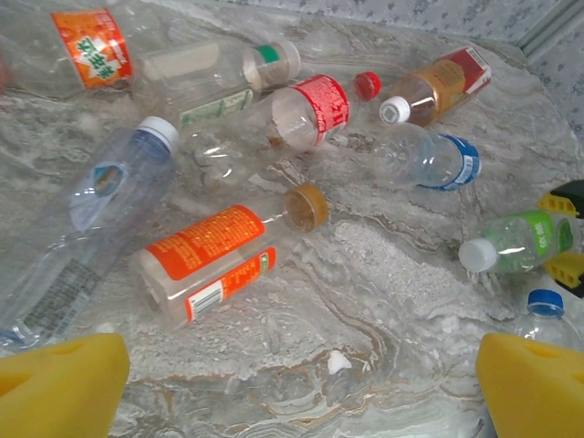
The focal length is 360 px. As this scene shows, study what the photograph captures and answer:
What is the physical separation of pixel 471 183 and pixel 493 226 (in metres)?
0.096

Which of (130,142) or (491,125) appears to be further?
(491,125)

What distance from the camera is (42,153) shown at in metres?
0.276

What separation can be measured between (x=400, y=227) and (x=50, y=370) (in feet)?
1.152

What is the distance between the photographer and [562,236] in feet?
1.245

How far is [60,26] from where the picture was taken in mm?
269

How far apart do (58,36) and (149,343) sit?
0.782ft

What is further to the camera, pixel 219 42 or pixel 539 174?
pixel 539 174

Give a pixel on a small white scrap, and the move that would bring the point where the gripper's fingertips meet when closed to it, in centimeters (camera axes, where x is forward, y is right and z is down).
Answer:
[338,362], offset (20.4, 3.3, 8.4)

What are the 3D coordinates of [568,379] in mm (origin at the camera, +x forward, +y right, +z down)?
(66, 51, 30)

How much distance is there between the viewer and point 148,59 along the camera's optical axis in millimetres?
300

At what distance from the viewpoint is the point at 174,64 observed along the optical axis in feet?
1.020

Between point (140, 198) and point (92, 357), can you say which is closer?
point (92, 357)

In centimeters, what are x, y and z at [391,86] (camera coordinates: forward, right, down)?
(47.8, 12.8, -17.9)

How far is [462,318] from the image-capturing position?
1.191ft

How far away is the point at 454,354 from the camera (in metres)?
0.342

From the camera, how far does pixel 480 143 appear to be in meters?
0.501

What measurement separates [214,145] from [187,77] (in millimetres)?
63
